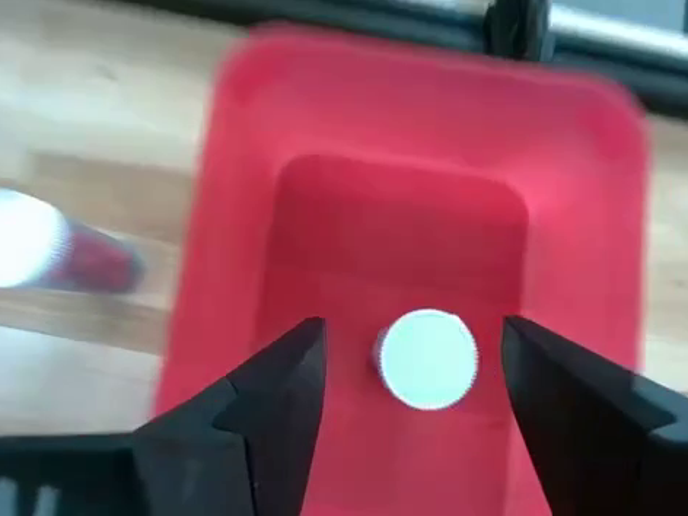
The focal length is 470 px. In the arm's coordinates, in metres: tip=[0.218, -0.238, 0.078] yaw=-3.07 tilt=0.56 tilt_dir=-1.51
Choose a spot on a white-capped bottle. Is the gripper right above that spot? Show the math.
White-capped bottle: at (427, 359)
Where the gripper would land: (413, 336)
Gap right in the image ≈ 0.005 m
Gap up in the image ≈ -0.006 m
Image right, in the arm's axes = (cos(yaw), sin(yaw)) = (cos(-3.07), sin(-3.07)) = (-0.997, -0.072)
Image up, in the arm's axes = (-sin(yaw), cos(yaw)) = (0.072, -0.997)
Move = gap right · image right + gap up · image up = 0.005 · (-0.997, -0.072) + (-0.006) · (0.072, -0.997) = (-0.005, 0.006) m
Target = tip + move = (0.218, -0.238) + (-0.005, 0.006) = (0.213, -0.232) m
Length of the move = √((-0.005)² + 0.006²) = 0.008 m
Lined up (within 0.02 m)? 0.008 < 0.02, so yes
